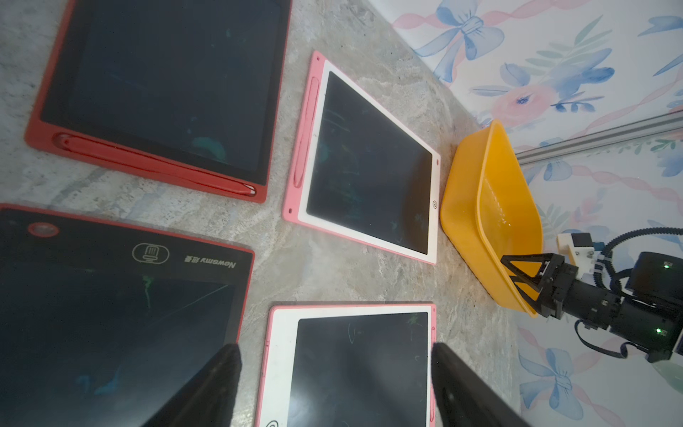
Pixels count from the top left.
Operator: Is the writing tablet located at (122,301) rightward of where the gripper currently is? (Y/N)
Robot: N
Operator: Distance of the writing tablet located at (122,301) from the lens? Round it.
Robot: 0.15 m
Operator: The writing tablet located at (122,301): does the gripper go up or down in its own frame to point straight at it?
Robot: down
